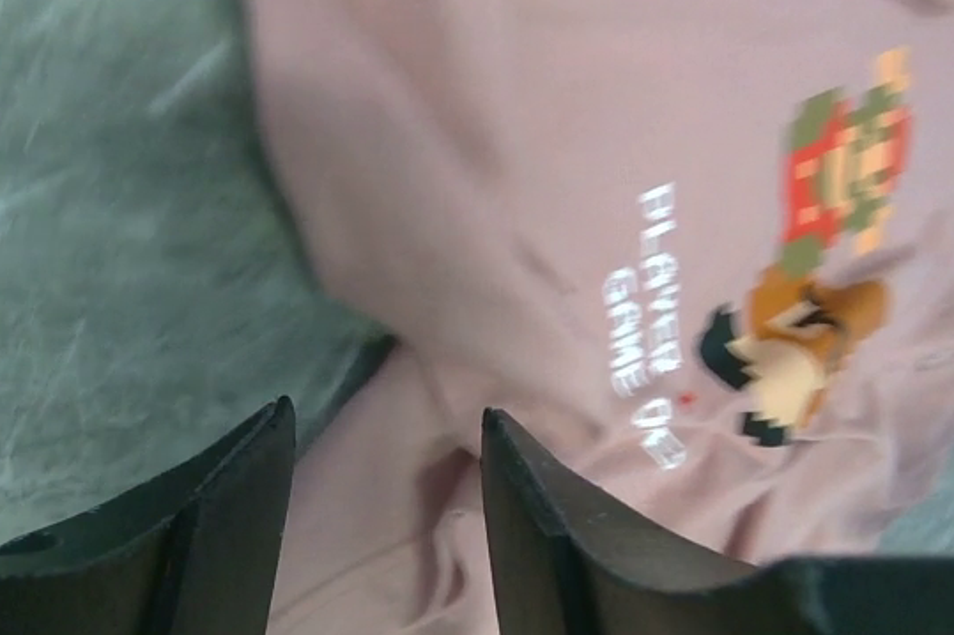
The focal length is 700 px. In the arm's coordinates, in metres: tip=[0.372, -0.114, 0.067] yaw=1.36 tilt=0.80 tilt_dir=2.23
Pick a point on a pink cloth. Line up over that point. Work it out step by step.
Pink cloth: pixel (558, 122)
Going straight down, the gripper lands at: (286, 353)
Offset right in the picture ~ 0.091 m
Offset up in the picture ~ 0.062 m
Picture right, in the arm's axes = (cos(yaw), sin(yaw)) = (cos(1.36), sin(1.36)) = (0.209, 0.978)
Picture up, in the arm's axes = (-sin(yaw), cos(yaw)) = (-0.978, 0.209)
Move = offset right * picture right + offset up * picture up = 0.091 * (0.209, 0.978) + 0.062 * (-0.978, 0.209) = (-0.042, 0.102) m
Goal = tip + move = (0.372, -0.114) + (-0.042, 0.102) = (0.330, -0.012) m
Distance to move = sqrt((-0.042)**2 + 0.102**2) = 0.110 m
Lined up before moving (within 0.02 m)? 0.110 >= 0.02, so no
